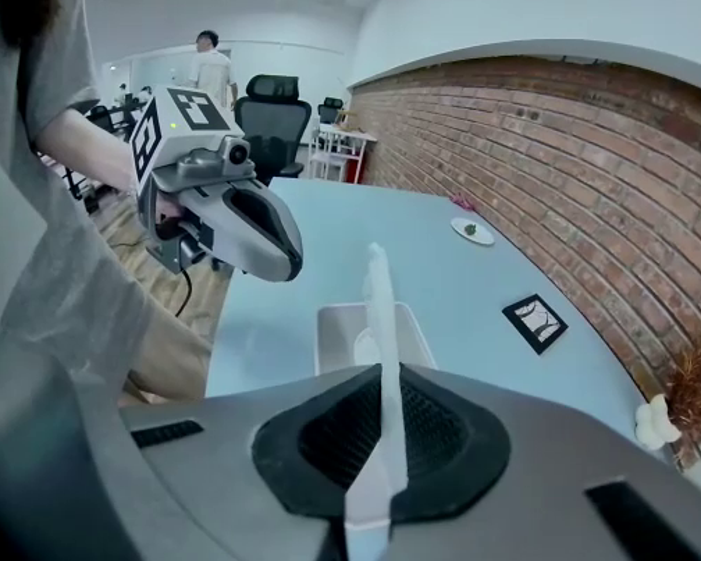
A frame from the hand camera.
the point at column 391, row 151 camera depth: 158.9 cm
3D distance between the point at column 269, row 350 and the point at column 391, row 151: 184.2 cm
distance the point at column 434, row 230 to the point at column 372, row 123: 231.1 cm
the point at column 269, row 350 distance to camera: 26.2 cm
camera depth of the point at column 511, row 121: 51.3 cm
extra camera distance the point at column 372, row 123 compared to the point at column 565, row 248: 169.2 cm
